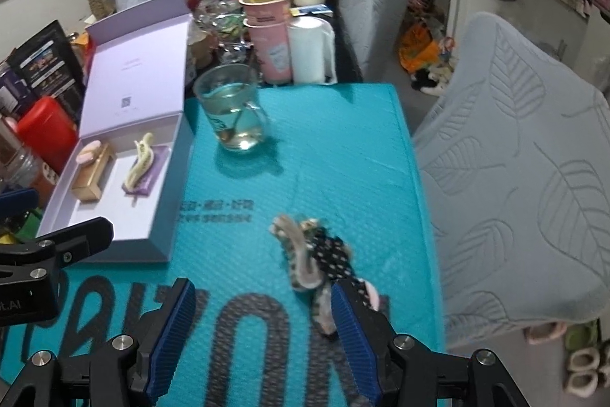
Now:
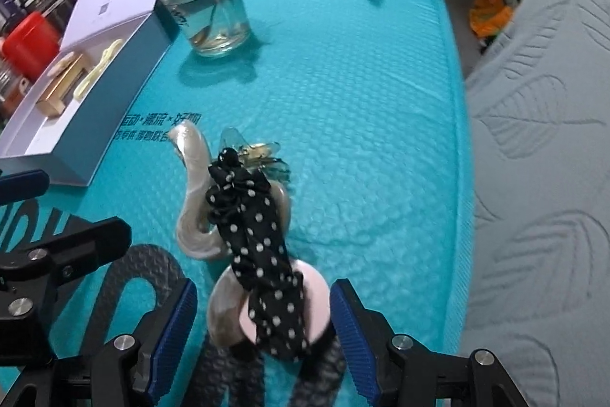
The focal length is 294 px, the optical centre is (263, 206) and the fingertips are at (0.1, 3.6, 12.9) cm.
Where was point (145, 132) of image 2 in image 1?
[209, 215]
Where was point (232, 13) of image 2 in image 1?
[257, 119]
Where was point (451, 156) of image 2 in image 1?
[415, 207]
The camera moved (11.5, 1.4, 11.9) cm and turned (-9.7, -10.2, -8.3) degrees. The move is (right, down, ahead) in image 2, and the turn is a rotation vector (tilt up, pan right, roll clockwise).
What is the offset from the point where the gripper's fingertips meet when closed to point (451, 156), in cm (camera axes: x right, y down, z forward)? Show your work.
Same point in image 1: (415, 207)
Lens distortion: large, but it mostly cancels out here
Without the rotation = (415, 207) rotated by (9.7, 10.2, 8.3) degrees = (492, 183)
Shift in x = 492 − 451 = 41 px
Pixels from centre = 492 − 263 = 229 px
Depth = (focal length × move right − pixels from centre × move ahead) / shift = (294 × 11.5 − 229 × 11.9) / 41 = (3381 − 2725.1) / 41 = 655.9 / 41 = 16.0 cm
Right of the camera ≈ 12.1 cm
Down from the camera ≈ -3.2 cm
From the fingertips = (right, down, depth) − fingertips = (12.1, -3.2, 16.0) − (0.1, 3.6, 12.9) = (12.0, -6.8, 3.1) cm
If I closed now, would that point be between the fingertips? no
